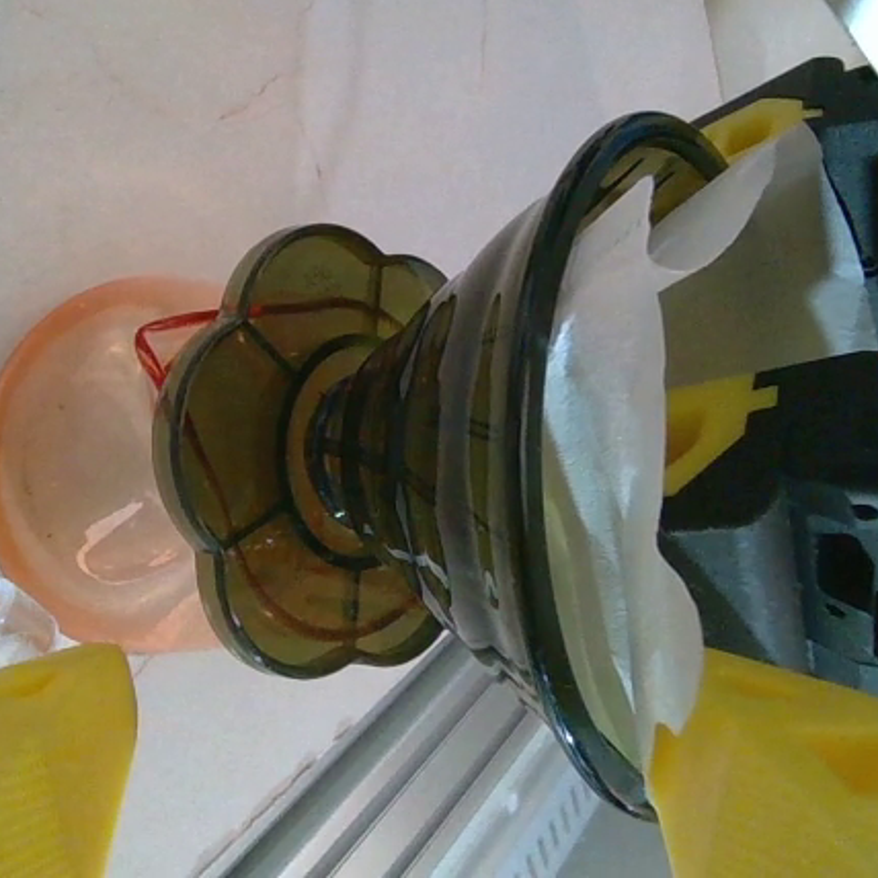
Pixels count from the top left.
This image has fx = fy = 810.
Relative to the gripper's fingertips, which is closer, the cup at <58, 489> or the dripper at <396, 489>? dripper
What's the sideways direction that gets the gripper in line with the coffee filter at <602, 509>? right
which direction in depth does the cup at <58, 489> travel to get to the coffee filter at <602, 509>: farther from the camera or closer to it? closer
